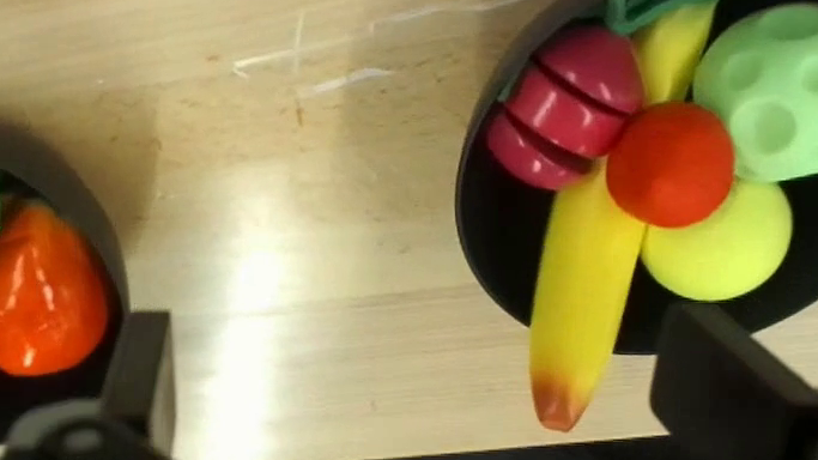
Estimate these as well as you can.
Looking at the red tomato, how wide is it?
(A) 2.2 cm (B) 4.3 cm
B

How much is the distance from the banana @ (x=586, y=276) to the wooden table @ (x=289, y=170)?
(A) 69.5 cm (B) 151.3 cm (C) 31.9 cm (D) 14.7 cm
D

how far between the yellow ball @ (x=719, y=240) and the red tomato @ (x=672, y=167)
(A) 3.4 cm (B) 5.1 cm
B

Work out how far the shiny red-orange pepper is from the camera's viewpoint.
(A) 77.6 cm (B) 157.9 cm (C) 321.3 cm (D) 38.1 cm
D

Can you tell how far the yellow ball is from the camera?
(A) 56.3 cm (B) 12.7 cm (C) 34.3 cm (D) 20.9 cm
C

